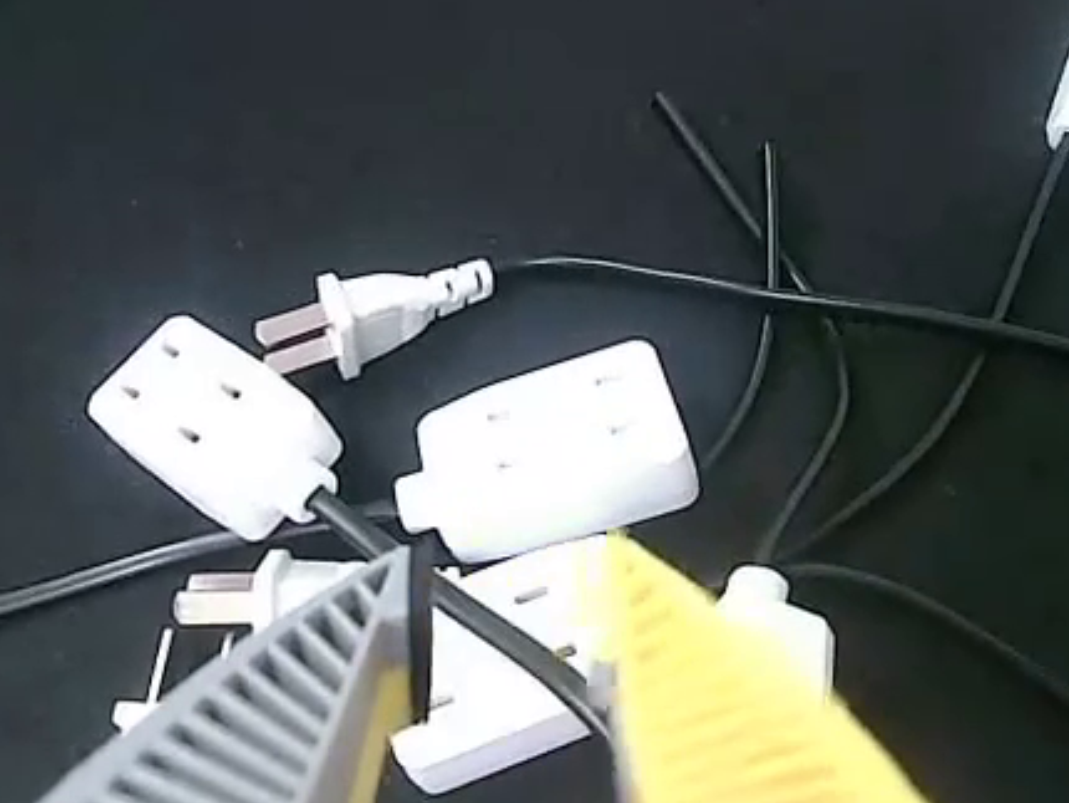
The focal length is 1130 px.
**Question:** How far off is the loose plug from whoever took this picture, in cm?
**Answer:** 23.0

**Question:** Before the grasp: does the square socket at x=212, y=428 fit within a 5.6 cm grip aperture?
**Answer:** Yes

**Question:** Tell me the distance from the viewpoint to the oblong socket at x=548, y=443. (Unit: cm)
**Answer:** 20.6

